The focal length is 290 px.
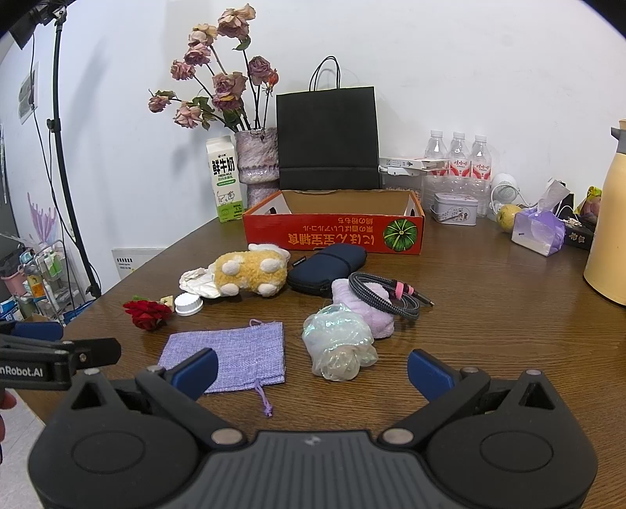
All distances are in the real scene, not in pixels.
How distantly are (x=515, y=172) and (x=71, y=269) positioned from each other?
2251mm

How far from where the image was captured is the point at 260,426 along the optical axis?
0.22 m

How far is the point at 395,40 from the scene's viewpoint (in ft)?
1.80

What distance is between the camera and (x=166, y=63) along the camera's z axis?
2.301 ft

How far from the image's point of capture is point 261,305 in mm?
379

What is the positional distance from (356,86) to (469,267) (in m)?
0.56

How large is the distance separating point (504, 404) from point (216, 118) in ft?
2.65

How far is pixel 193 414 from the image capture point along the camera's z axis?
6.2 cm

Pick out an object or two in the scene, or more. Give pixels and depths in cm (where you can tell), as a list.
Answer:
- red cardboard box (333, 234): 50.1 cm
- pale purple fuzzy cloth (376, 313): 29.0 cm
- coiled braided cable (388, 295)
- black paper bag (327, 138): 64.1 cm

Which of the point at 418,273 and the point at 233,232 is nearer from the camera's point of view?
the point at 418,273

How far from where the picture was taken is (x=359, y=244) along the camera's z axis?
1.641 ft

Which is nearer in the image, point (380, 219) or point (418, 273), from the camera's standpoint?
point (418, 273)

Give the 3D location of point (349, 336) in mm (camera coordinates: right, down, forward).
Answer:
(30, 44, 236)

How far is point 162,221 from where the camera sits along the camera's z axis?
3.359 feet

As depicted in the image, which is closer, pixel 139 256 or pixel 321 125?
pixel 321 125

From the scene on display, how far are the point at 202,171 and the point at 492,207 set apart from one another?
2.954 ft

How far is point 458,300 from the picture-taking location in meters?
0.36

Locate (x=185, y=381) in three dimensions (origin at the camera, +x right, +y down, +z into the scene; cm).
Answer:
(-4.7, 3.6, 9.6)
